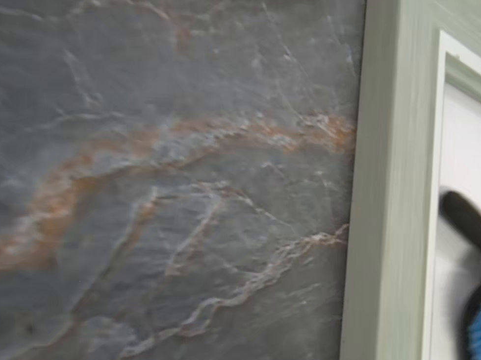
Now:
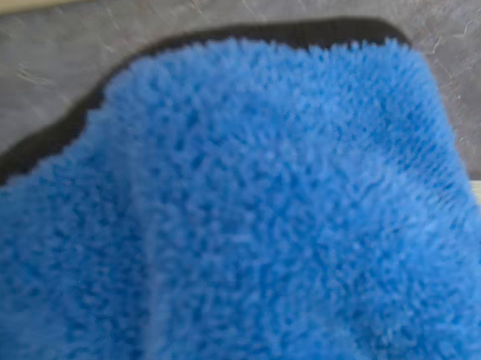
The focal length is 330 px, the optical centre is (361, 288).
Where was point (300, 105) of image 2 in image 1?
moved
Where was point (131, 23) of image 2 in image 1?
out of view
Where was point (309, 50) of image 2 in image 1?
moved
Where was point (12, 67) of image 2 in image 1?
out of view
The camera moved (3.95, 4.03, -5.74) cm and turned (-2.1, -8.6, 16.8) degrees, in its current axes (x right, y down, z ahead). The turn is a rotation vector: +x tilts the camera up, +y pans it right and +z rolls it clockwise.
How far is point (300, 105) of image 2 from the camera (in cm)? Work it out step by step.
Match in image 1: it moved, so can't triangulate
Depth ≈ 6.1 cm
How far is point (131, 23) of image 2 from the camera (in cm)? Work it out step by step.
Match in image 1: out of view, so can't triangulate
Depth ≈ 13.1 cm
